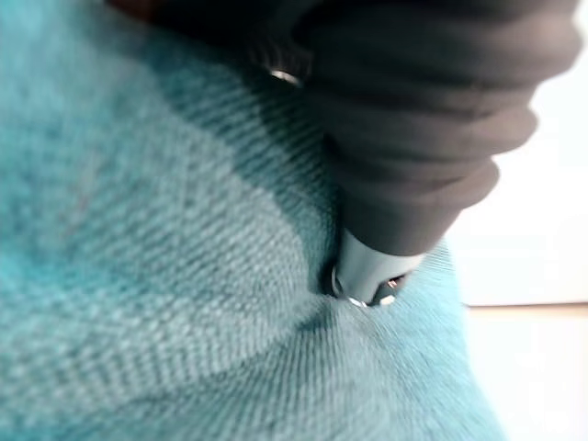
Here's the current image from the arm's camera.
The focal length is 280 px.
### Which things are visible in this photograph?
A teal woven fabric, a dark ribbed gripper part with a metallic tip, and a bright white background are visible.

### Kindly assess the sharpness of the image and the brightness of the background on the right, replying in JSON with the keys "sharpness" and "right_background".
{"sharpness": "somewhat blurry", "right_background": "very bright"}

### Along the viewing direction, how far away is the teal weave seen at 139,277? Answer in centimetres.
Roughly 5.8 centimeters

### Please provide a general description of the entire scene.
A teal woven fabric fills much of the view, with a dark, ribbed gripper part ending in a shiny metallic tip touching or hovering just over it. A shadow falls across the fabric near the gripper. The background on the right is very bright and mostly white.

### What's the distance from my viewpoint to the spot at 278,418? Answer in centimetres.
Roughly 6.3 centimeters

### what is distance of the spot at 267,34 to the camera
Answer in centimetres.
Roughly 6.5 centimeters

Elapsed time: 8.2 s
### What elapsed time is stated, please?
8.2 seconds

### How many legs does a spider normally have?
A spider normally has eight legs.

